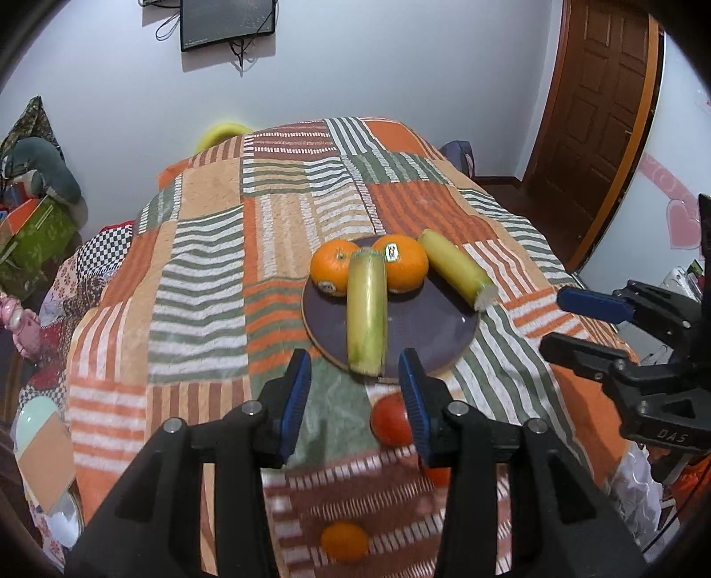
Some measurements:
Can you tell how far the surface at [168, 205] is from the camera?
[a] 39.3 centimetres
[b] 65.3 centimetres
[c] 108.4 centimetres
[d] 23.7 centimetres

[a] 39.3 centimetres

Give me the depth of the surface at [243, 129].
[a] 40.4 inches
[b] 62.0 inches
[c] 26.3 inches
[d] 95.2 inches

[a] 40.4 inches

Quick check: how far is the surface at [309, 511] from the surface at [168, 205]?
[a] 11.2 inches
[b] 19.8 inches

[b] 19.8 inches

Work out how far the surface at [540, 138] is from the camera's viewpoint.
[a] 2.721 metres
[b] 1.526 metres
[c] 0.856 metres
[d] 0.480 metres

[b] 1.526 metres

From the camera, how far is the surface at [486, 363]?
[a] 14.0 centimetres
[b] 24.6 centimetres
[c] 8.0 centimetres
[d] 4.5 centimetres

[b] 24.6 centimetres

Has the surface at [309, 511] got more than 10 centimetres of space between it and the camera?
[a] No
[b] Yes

[b] Yes

